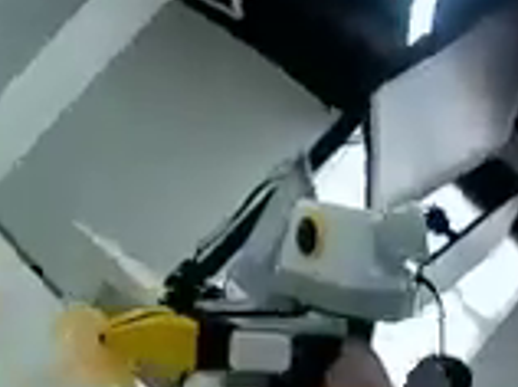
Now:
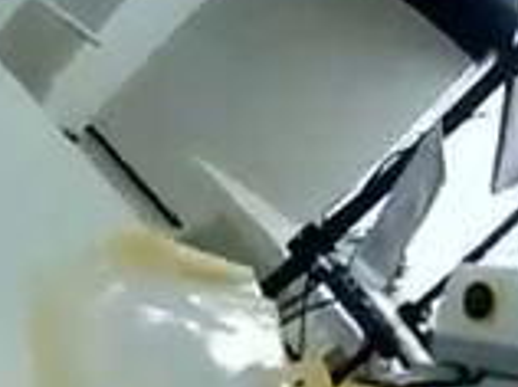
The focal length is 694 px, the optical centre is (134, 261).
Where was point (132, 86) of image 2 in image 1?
[22, 168]
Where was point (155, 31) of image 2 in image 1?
[43, 114]
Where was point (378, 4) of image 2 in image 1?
[263, 77]
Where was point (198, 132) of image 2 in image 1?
[88, 213]
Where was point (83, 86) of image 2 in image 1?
out of view
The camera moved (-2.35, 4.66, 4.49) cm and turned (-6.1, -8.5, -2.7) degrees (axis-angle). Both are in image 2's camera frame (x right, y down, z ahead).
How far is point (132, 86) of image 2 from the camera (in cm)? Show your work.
Same point in image 1: (22, 168)
Lens distortion: small
With the camera's turn undone = (22, 168) rotated by (6.1, 8.5, 2.7) degrees = (131, 90)
Shift in y = 90 - 86 = 4 px, too small to triangulate
Depth ≈ 533.2 cm
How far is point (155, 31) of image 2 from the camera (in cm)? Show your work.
Same point in image 1: (43, 114)
Lens distortion: too large to triangulate
Depth ≈ 464.8 cm
